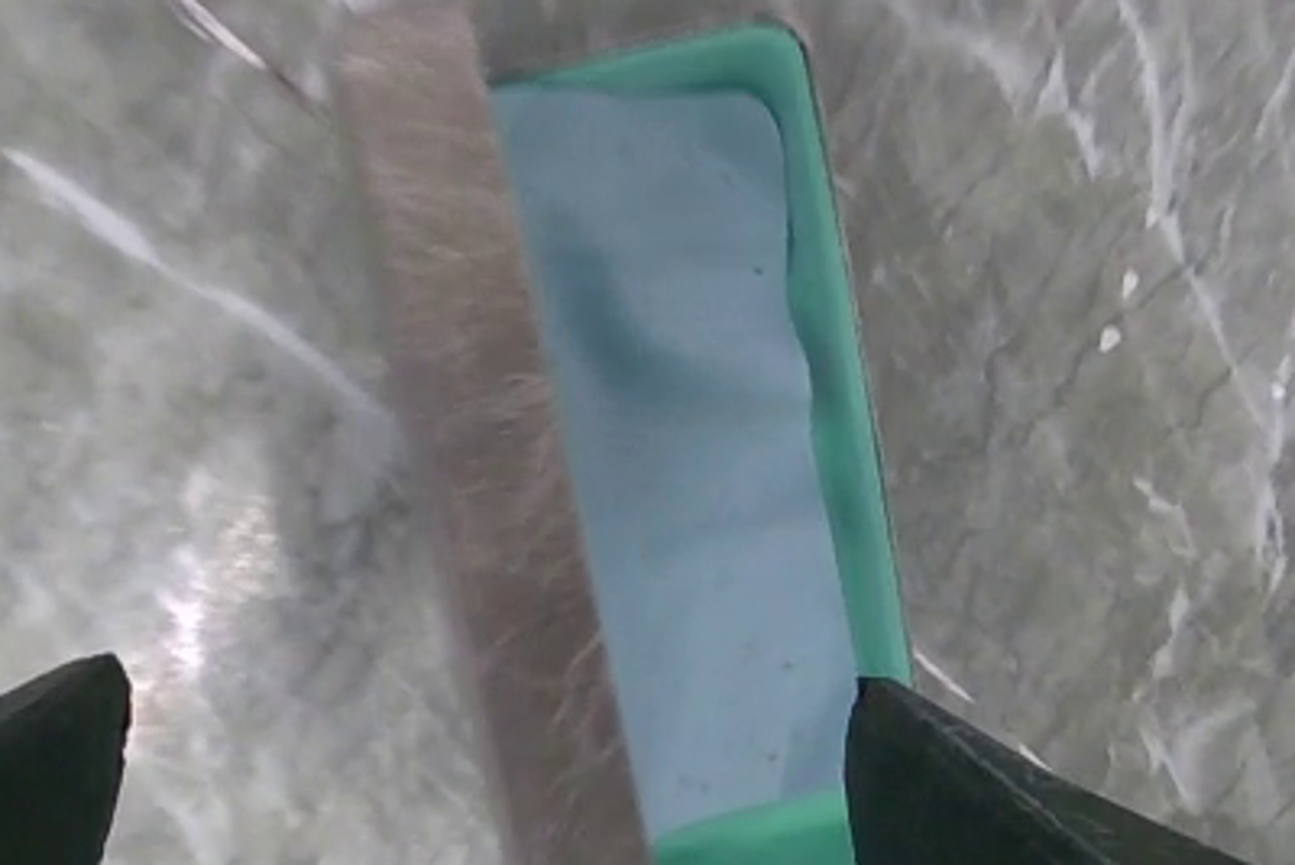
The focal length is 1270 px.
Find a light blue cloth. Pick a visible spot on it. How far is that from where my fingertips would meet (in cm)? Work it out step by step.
Where the fingertips would meet: at (482, 694), depth ≈ 14.9 cm
Light blue cloth: at (649, 196), depth ≈ 23.0 cm
Ahead = object depth − fingertip depth = 23.0 − 14.9 = 8.1 cm
Right of the fingertips ≈ 2.7 cm
Down from the fingertips ≈ -8.1 cm
Straight-line distance = √(ahead² + right² + down²) = √(8.1² + 2.7² + (-8.1)²) = 11.8 cm
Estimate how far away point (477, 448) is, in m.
0.16
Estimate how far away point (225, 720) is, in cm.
24.8
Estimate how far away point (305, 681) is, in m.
0.25
